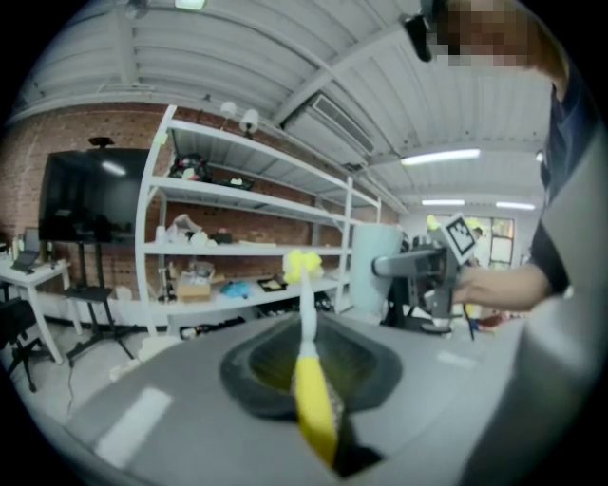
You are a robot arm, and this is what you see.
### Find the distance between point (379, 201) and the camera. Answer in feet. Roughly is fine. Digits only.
8

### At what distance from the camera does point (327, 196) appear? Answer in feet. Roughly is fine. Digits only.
7

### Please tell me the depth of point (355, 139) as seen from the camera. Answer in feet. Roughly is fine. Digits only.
5

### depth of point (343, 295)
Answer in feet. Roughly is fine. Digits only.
7

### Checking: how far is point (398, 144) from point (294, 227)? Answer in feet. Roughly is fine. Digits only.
7

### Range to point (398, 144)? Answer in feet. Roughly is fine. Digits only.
6

